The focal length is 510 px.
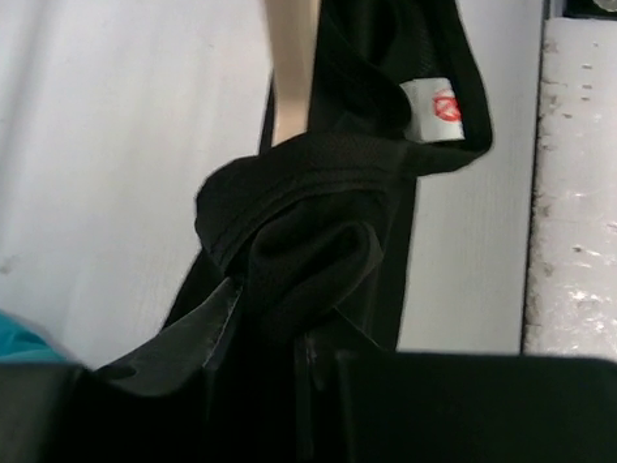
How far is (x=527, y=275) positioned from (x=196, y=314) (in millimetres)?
358

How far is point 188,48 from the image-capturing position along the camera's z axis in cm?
46.8

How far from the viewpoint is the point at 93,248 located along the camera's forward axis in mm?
443

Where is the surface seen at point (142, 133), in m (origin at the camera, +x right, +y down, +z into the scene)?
(-0.151, -0.089, 0.458)

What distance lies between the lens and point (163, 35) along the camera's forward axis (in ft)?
1.554

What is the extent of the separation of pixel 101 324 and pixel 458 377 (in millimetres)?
443

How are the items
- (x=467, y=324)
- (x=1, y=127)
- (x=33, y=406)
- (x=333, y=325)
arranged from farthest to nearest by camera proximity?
(x=1, y=127)
(x=467, y=324)
(x=333, y=325)
(x=33, y=406)

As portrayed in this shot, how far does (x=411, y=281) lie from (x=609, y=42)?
26.1 centimetres

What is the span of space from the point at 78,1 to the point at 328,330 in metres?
0.519

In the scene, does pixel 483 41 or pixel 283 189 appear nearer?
pixel 283 189

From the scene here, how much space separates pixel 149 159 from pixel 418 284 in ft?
0.844

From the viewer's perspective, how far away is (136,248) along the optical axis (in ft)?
1.440

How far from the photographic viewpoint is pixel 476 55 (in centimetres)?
43.8

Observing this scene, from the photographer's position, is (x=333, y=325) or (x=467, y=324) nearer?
(x=333, y=325)

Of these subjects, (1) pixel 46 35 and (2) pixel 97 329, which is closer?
(2) pixel 97 329

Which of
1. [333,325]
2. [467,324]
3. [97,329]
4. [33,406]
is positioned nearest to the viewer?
[33,406]

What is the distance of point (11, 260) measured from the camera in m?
0.449

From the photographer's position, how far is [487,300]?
402 mm

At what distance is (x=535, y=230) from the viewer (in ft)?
1.335

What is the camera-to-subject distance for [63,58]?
18.96 inches

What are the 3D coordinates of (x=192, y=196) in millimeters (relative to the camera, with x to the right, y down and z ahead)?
(-102, -31, 443)

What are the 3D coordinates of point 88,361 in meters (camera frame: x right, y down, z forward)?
(-0.187, 0.110, 0.426)
